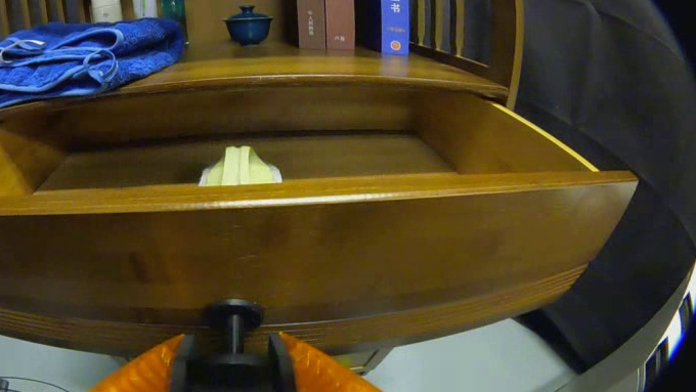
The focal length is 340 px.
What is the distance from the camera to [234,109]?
0.372 metres

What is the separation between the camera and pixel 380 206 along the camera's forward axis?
4.74 inches

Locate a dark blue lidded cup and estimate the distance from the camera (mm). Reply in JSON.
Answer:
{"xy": [249, 25], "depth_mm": 386}

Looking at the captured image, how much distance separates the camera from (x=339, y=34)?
39.4cm

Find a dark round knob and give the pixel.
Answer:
(233,332)

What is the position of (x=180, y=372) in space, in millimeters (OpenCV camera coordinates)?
(-53, 73, 92)

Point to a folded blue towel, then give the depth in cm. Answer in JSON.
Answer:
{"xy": [74, 59], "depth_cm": 17.7}

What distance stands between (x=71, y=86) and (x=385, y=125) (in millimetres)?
369

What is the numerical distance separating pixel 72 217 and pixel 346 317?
0.129m

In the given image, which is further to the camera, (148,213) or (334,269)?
(334,269)

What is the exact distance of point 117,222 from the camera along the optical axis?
9.6cm

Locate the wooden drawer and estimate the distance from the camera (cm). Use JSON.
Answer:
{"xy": [249, 245], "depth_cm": 11.5}

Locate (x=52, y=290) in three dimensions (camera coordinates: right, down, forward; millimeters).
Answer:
(-129, 51, 102)

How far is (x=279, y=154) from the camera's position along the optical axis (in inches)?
14.15

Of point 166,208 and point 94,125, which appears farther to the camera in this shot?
point 94,125

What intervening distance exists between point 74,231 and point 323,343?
126 millimetres

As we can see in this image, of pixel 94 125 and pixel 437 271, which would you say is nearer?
pixel 437 271

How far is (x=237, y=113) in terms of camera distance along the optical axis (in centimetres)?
37.7

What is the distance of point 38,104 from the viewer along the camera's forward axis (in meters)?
0.175

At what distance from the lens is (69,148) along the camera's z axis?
12.46 inches

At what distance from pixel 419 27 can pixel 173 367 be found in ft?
1.671
